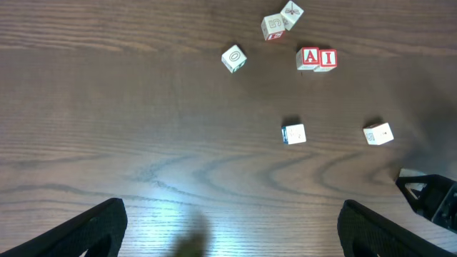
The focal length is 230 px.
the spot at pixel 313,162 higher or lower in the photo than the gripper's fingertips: Higher
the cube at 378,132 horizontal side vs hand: Right
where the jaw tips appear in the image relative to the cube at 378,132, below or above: Below
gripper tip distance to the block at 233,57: 32.3cm
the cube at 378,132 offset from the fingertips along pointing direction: 28.0cm
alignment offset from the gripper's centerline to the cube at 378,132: 25.4cm right / 10.6cm down
